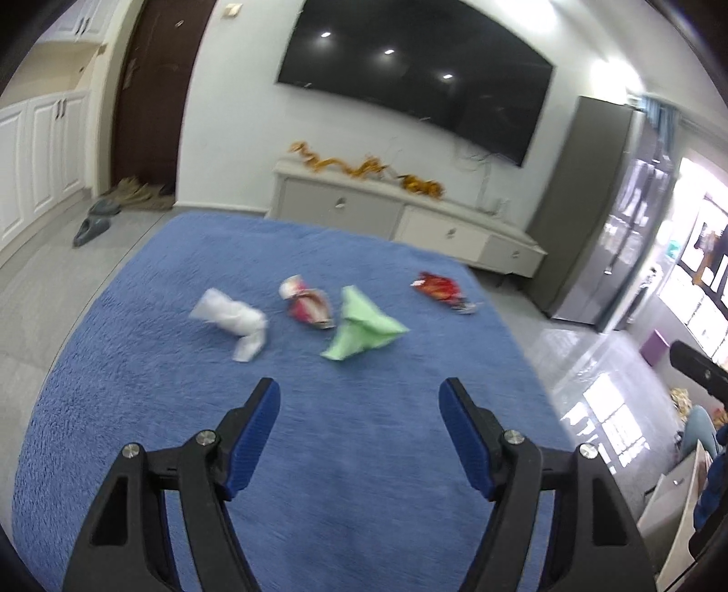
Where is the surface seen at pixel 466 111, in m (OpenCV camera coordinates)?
(0.602, -1.112, 1.218)

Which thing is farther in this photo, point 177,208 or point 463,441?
point 177,208

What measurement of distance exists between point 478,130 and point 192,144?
1625mm

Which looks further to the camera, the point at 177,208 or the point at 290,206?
the point at 177,208

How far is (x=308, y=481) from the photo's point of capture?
0.568ft

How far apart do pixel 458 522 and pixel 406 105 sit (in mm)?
1600

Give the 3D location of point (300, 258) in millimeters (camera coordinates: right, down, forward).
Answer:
(-88, -73, 407)

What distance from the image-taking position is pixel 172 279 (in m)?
0.297

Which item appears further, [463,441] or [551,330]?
[551,330]

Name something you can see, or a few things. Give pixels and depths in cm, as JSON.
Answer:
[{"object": "blue towel-covered table", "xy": [137, 392], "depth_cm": 17.6}, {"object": "green crumpled paper", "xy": [362, 326], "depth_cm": 28.1}, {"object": "white crumpled tissue", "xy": [232, 319], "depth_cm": 24.4}, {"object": "red snack wrapper", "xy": [439, 287], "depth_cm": 40.9}, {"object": "red-and-white wrapper", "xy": [307, 303], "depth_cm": 29.1}]

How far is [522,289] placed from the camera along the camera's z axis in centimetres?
193.8

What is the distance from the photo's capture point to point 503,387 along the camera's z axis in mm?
306

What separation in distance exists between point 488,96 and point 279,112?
46.61 inches

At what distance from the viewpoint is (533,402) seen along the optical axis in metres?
0.295

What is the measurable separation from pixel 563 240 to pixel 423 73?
1427 millimetres

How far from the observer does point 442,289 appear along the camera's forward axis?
0.407 meters

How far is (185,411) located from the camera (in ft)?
0.602

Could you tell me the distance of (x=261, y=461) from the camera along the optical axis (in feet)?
0.574
